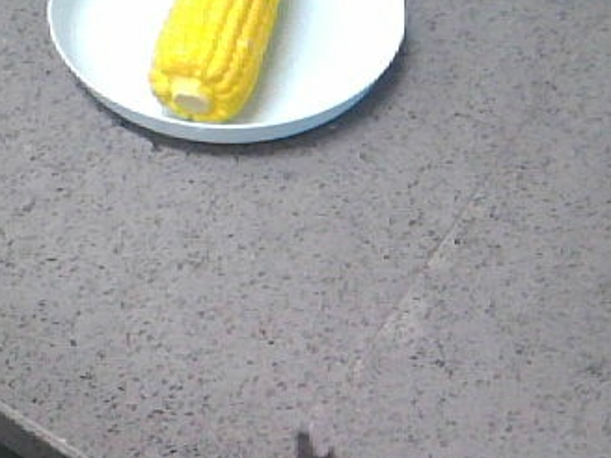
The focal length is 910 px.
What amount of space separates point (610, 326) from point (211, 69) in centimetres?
20.9

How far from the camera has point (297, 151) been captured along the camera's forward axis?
0.45 metres

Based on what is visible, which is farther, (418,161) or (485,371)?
(418,161)

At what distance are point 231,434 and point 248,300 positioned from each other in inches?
2.51

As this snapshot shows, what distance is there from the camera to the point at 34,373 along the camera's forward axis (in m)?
0.36

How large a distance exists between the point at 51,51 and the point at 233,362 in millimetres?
212

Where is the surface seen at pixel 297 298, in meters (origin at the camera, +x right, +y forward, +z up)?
(-0.004, 0.392, -0.030)

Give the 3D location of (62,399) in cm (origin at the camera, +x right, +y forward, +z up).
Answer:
(-9.5, 35.3, -6.6)

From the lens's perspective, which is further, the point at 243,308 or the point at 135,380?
the point at 243,308

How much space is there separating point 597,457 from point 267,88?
0.24m

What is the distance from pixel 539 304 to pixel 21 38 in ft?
0.97

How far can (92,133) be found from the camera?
44.7 centimetres

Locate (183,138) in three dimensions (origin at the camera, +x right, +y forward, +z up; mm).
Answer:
(-58, 439, 43)

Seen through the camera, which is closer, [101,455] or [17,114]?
[101,455]

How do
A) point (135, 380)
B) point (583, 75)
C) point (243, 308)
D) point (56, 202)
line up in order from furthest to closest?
point (583, 75) → point (56, 202) → point (243, 308) → point (135, 380)

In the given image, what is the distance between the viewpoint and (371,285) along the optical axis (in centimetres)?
39.9

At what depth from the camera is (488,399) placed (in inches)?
14.43

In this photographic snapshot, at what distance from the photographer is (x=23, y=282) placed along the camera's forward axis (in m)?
0.39

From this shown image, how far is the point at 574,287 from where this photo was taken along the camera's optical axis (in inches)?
15.99

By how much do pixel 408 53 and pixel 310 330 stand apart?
7.45 inches

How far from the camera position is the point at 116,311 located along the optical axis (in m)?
0.38

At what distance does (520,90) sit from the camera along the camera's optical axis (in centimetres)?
48.7

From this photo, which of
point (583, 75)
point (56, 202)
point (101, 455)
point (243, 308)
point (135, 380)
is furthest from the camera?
point (583, 75)
